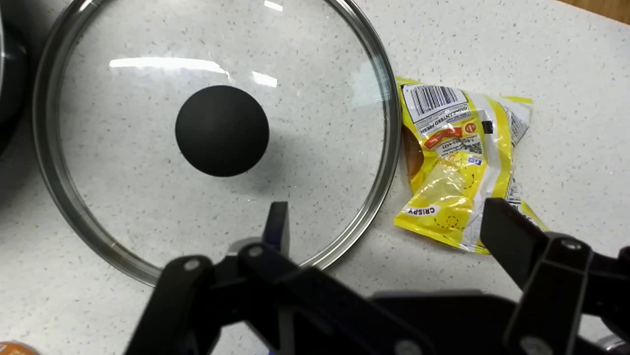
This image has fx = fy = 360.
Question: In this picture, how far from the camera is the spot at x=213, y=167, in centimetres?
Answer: 23.0 cm

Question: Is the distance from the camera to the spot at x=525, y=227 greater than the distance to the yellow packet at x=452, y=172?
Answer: No

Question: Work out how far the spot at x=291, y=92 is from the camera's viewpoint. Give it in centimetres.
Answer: 29.7 cm

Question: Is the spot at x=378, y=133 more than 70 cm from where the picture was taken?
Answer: No

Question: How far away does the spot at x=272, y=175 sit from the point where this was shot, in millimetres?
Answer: 304 mm

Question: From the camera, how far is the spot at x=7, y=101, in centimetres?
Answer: 22.8 cm

